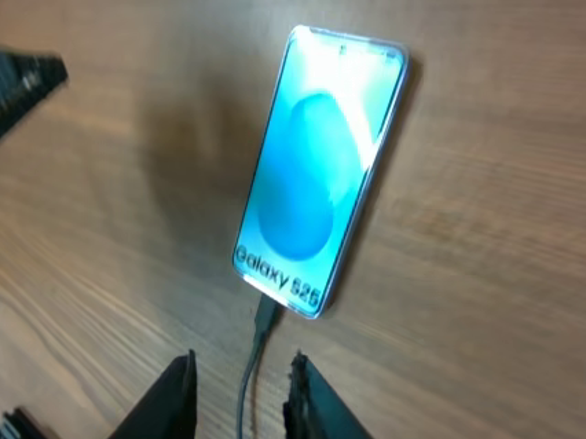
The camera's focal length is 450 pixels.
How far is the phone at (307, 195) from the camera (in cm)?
24.1
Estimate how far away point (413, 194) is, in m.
0.216
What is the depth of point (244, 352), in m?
0.294
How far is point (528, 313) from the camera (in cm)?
19.0
